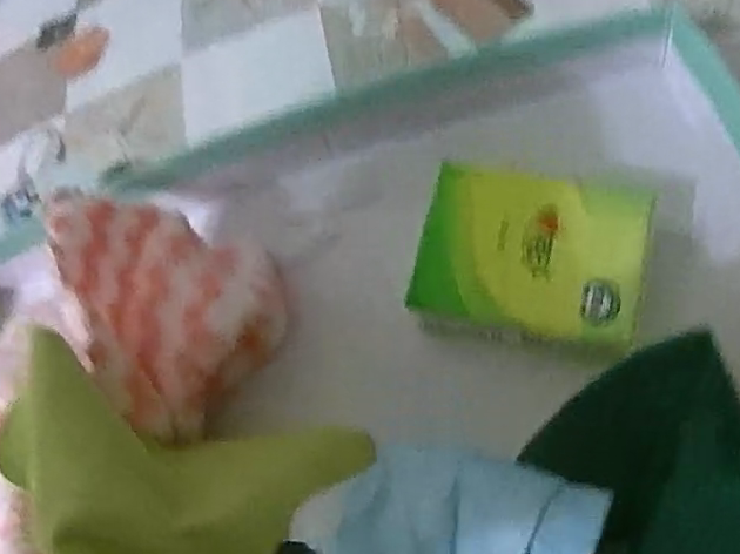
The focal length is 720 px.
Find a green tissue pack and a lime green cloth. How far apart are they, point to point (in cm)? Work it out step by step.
Green tissue pack: pixel (535, 261), depth ≈ 18.9 cm
Lime green cloth: pixel (153, 495), depth ≈ 15.9 cm
Difference in the image plane ≈ 11.0 cm
Depth difference = 18.9 − 15.9 = 3.0 cm
Total distance = √(difference in the image plane² + depth difference²) = √(11.0² + 3.0²) = 11.4 cm
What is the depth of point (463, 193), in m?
0.199
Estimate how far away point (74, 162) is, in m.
0.264
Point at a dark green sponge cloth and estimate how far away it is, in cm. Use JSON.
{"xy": [728, 519], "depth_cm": 16.1}
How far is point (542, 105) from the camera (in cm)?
22.8
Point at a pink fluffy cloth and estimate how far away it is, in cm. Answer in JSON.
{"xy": [165, 308], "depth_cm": 19.7}
